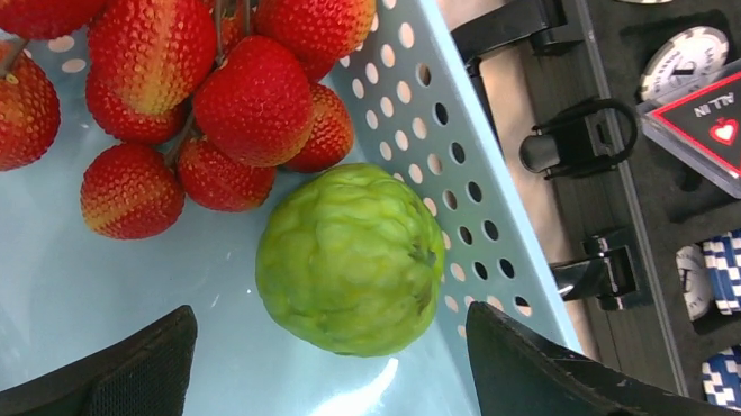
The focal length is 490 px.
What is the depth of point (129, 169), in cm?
16.9
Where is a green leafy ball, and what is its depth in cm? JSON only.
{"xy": [351, 254], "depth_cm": 15.6}
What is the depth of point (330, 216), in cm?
16.0
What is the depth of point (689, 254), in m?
0.232
